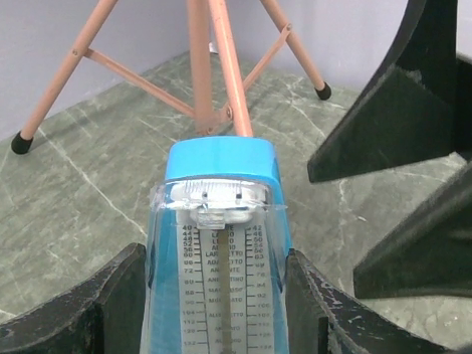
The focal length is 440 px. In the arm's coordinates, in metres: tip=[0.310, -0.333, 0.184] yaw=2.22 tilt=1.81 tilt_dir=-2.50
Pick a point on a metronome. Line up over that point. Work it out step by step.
Metronome: pixel (221, 261)
Going straight down, the gripper lands at: (220, 254)
Gap right in the image ≈ 0.002 m
Gap up in the image ≈ -0.011 m
Image right, in the arm's axes = (cos(yaw), sin(yaw)) = (cos(2.22), sin(2.22)) = (-0.605, 0.797)
Image up, in the arm's axes = (-sin(yaw), cos(yaw)) = (-0.797, -0.605)
Move = gap right · image right + gap up · image up = 0.002 · (-0.605, 0.797) + (-0.011) · (-0.797, -0.605) = (0.008, 0.008) m
New position = tip + move = (0.310, -0.333) + (0.008, 0.008) = (0.318, -0.325) m
Distance to move = √(0.008² + 0.008²) = 0.011 m
Lined up already (within 0.02 m)? 0.011 < 0.02, so yes
